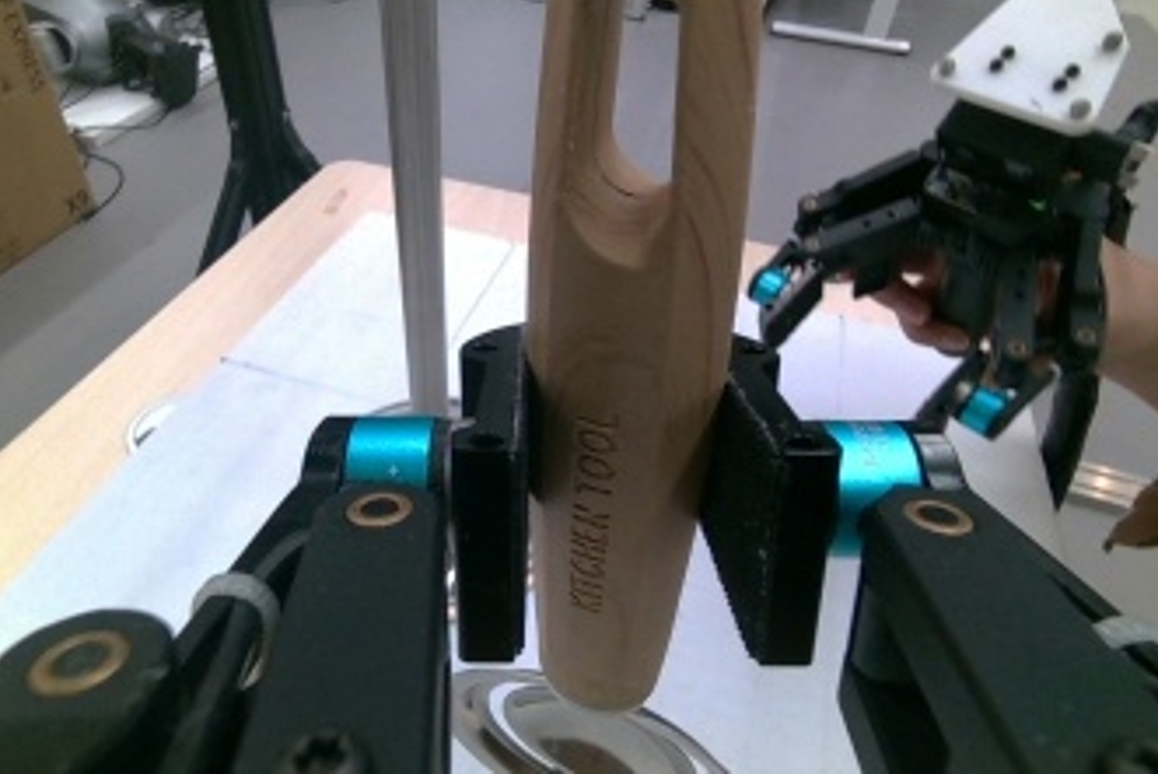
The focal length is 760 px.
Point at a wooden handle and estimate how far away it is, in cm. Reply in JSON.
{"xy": [634, 239], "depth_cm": 8.4}
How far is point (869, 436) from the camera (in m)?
0.082
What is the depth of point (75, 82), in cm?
207.7
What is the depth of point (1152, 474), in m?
1.327
